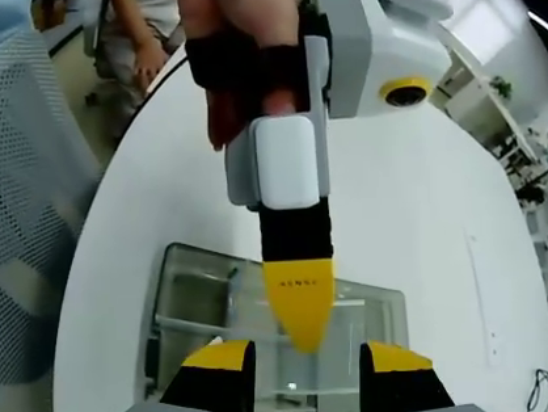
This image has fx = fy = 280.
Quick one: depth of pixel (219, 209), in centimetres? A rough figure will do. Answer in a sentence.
Looking through the camera, pixel (219, 209) is about 26 cm away.

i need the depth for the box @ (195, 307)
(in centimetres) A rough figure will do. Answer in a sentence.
In this image, the depth of the box @ (195, 307) is roughly 21 cm.

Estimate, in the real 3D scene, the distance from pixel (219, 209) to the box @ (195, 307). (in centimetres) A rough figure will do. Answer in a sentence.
As the crow flies, pixel (219, 209) to the box @ (195, 307) is 10 cm.

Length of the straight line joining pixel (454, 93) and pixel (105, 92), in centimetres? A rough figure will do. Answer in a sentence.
The Euclidean distance from pixel (454, 93) to pixel (105, 92) measures 470 cm.

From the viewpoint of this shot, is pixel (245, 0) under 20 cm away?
yes

